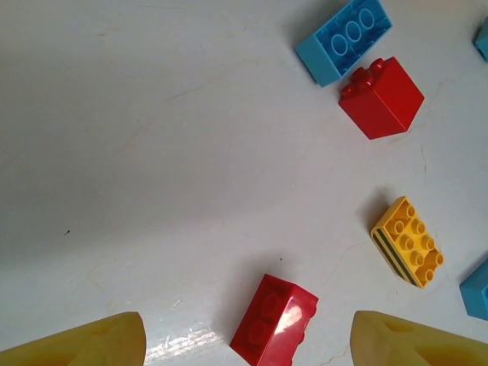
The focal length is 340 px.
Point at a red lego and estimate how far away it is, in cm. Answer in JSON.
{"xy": [274, 326], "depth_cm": 17.5}
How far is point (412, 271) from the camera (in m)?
0.239
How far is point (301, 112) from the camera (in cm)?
21.9
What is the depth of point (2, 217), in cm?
14.7
